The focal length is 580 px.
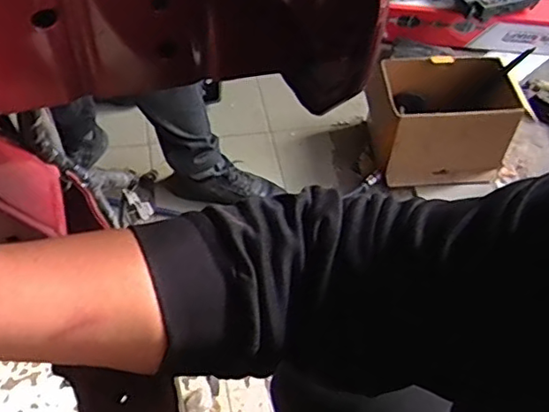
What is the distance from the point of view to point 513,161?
4.991 ft

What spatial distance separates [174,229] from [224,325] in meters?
0.07

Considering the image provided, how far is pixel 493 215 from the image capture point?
12.61 inches

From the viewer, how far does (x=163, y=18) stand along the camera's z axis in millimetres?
305

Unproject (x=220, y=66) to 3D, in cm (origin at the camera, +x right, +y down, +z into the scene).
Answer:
(-3.2, -8.1, 34.2)

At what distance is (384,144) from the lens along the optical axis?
1.38 m

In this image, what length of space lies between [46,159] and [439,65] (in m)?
1.08

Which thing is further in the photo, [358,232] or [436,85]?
[436,85]

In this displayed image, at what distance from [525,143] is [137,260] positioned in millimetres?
1428

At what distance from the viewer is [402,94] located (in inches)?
56.42

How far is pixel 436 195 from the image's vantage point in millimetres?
1410

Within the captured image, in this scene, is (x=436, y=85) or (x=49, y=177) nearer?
(x=49, y=177)

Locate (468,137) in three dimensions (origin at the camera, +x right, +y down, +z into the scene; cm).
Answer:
(43.5, -15.4, 131.4)

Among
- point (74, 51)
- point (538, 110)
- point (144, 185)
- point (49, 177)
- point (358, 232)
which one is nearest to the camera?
point (74, 51)

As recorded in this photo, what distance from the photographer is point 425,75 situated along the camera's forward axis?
4.562 feet

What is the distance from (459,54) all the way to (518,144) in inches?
16.04

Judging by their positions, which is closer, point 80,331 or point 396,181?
point 80,331

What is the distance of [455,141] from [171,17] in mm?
1117

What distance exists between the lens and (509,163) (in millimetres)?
1520

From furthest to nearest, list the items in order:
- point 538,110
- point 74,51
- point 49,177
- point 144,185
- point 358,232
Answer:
point 538,110, point 144,185, point 49,177, point 358,232, point 74,51

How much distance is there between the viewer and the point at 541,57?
177.5cm

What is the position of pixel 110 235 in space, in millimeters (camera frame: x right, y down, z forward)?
(-100, 18, 357)

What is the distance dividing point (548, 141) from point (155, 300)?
4.831ft
